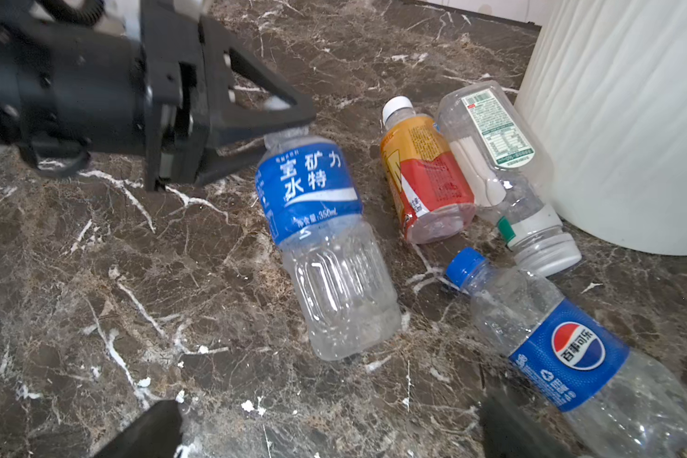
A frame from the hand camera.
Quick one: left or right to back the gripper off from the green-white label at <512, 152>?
Left
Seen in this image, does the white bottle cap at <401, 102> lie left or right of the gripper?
Right
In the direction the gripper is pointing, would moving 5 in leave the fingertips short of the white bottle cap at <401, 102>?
Yes
